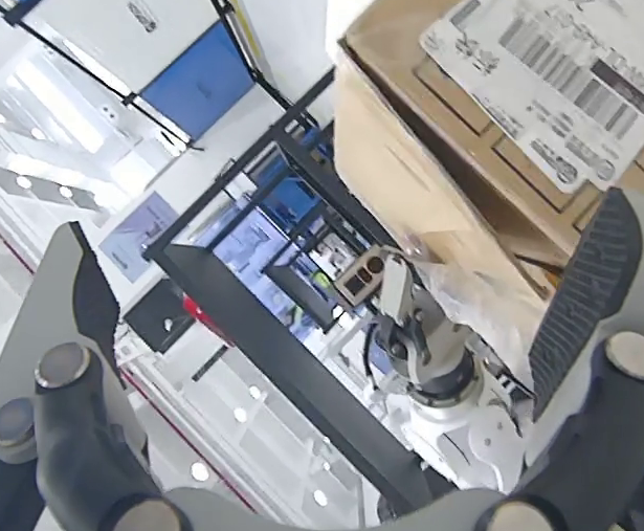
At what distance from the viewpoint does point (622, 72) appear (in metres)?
0.17

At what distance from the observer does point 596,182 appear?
17.8cm

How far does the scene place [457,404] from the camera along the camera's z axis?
1.664 feet

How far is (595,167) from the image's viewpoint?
0.582 ft

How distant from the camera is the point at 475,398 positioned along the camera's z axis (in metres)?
0.51
